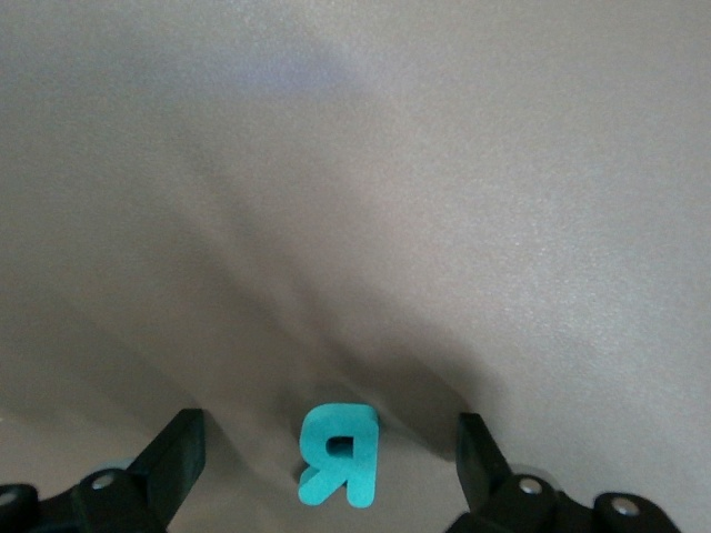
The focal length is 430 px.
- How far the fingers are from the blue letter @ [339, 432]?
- 3.0 centimeters.
